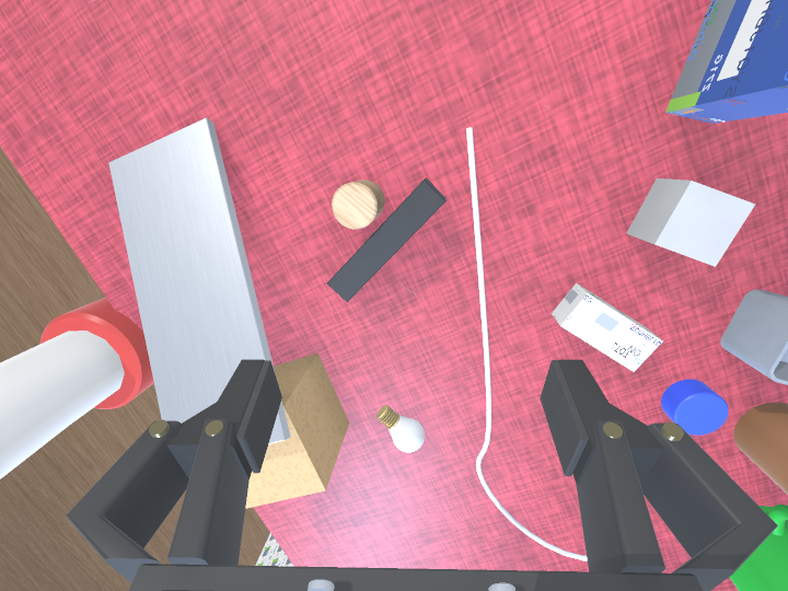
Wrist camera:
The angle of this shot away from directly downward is 19°.
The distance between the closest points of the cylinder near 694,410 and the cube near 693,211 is 9.9 cm.
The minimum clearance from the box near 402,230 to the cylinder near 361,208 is 0.6 cm.
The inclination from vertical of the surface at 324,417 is 0°.
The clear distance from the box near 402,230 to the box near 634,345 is 11.2 cm.
